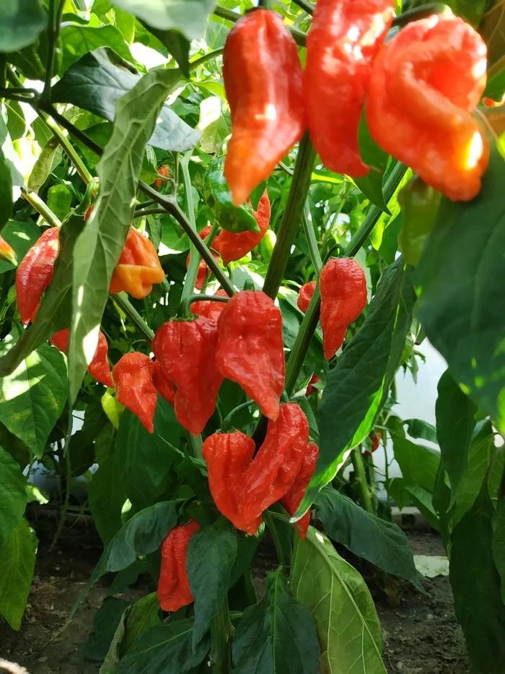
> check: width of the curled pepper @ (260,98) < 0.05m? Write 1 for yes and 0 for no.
1
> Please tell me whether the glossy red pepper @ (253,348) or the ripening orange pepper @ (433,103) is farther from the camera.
the glossy red pepper
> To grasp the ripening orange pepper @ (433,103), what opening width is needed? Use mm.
about 40mm
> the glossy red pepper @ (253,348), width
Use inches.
about 1.3in
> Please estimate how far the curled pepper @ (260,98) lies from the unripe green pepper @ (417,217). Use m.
about 0.072m
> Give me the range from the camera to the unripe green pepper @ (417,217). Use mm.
about 312mm
